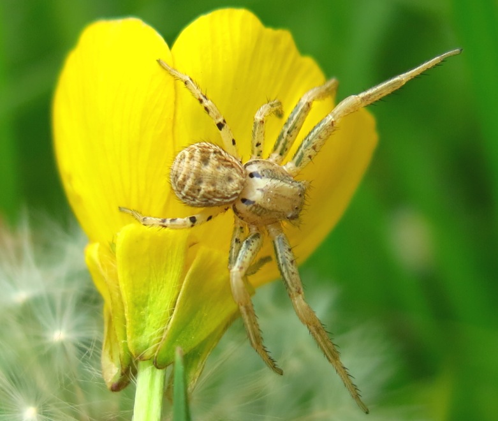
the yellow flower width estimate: 14 millimeters
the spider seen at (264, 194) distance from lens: 45 millimeters
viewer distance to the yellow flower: 37 millimeters
